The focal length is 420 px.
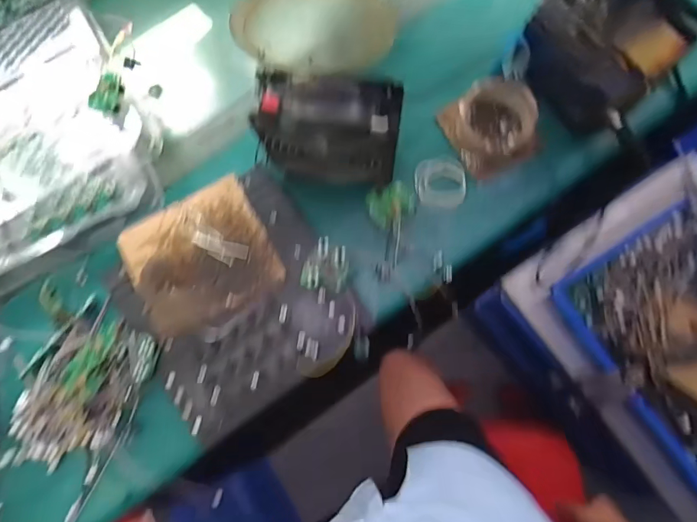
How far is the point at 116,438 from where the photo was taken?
1.594 ft

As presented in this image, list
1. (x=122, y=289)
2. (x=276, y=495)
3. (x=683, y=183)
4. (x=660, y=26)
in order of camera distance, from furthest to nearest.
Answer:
(x=276, y=495) > (x=683, y=183) > (x=122, y=289) > (x=660, y=26)

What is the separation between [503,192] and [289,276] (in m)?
0.270

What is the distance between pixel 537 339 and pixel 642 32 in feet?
1.492

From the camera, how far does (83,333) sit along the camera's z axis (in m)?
0.502

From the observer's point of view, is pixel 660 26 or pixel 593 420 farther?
pixel 593 420

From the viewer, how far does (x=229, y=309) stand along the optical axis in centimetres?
47.7

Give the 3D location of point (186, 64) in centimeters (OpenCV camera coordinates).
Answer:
(-22.5, -27.4, 57.7)

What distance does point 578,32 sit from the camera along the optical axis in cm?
41.7

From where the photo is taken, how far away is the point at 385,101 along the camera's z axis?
0.389 meters

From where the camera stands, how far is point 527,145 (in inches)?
18.67

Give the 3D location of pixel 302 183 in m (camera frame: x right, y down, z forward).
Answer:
(-0.056, -0.095, 0.509)

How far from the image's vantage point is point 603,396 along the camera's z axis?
64.0cm

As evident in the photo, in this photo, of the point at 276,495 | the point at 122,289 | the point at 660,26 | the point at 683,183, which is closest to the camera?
the point at 660,26

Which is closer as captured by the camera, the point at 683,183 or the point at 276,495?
the point at 683,183

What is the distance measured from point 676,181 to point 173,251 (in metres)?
0.714

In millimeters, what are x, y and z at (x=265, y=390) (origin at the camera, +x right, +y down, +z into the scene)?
(-93, 145, 464)

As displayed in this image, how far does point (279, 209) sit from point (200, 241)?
0.100 metres

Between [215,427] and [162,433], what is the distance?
6.7 cm

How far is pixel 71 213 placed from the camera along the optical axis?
1.676 feet

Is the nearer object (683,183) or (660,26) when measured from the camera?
(660,26)

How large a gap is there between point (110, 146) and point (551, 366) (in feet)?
2.416

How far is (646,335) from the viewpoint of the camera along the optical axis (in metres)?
0.599
